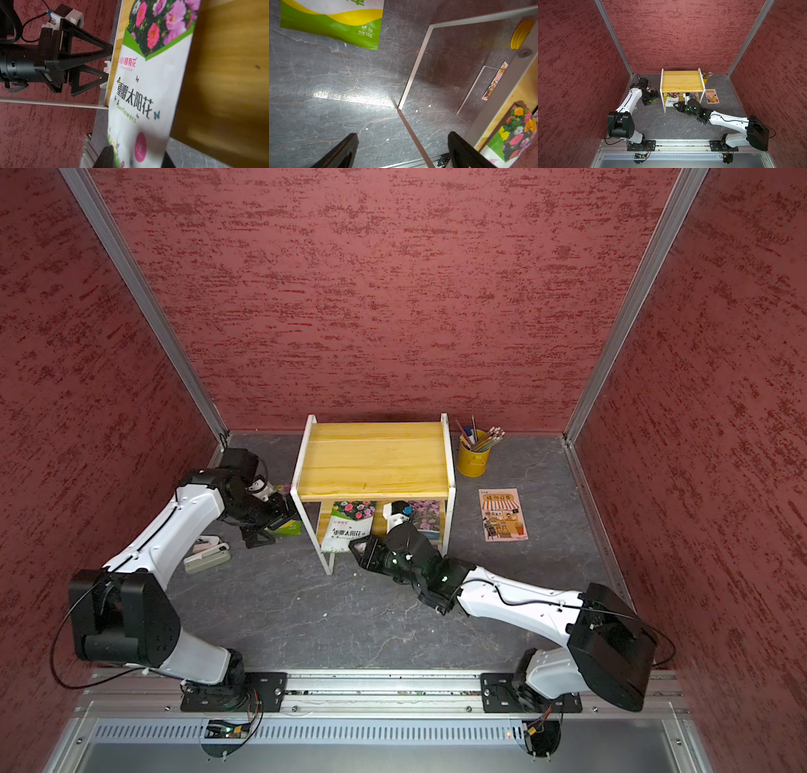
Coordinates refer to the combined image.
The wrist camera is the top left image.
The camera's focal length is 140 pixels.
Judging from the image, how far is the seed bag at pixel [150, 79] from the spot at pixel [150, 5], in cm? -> 5.4 centimetres
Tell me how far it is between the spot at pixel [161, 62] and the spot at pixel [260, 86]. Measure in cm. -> 4.4 centimetres
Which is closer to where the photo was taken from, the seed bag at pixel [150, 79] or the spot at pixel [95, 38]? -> The seed bag at pixel [150, 79]
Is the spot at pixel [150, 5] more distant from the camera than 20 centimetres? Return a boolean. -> False
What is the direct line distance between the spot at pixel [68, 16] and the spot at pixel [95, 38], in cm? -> 9.3 centimetres
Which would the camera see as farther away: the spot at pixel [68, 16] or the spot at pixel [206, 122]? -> The spot at pixel [68, 16]
